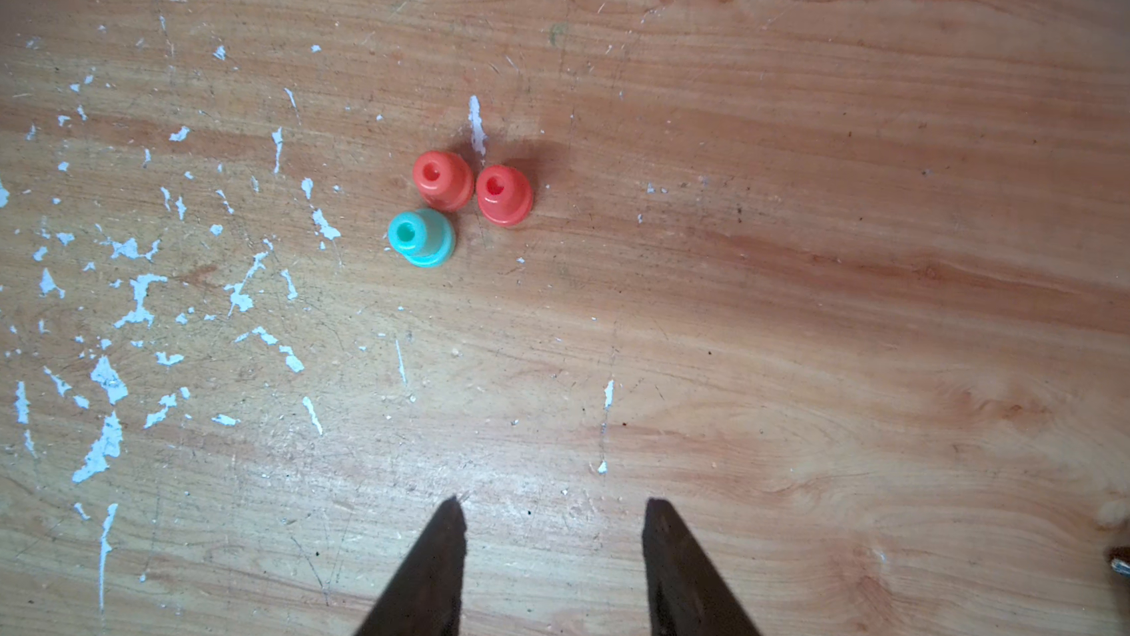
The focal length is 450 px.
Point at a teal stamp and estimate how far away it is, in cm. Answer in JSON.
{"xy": [421, 237], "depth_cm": 19.1}
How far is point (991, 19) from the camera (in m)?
0.216
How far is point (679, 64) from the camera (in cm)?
22.2
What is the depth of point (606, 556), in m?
0.219
